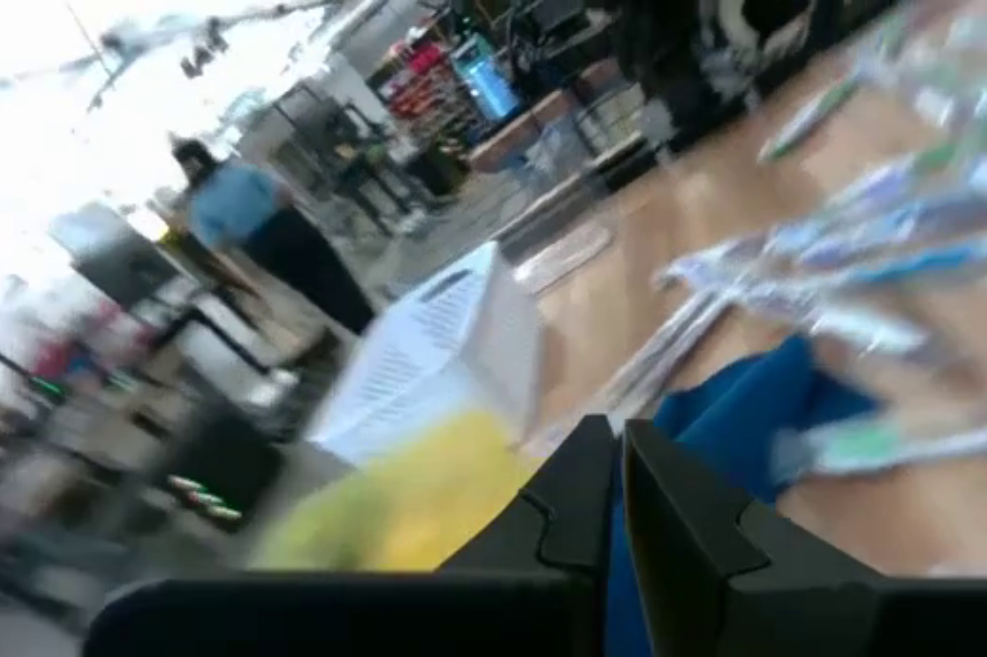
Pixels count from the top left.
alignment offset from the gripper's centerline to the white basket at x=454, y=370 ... left by 9 cm, down by 10 cm
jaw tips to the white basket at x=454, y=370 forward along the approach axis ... 29 cm
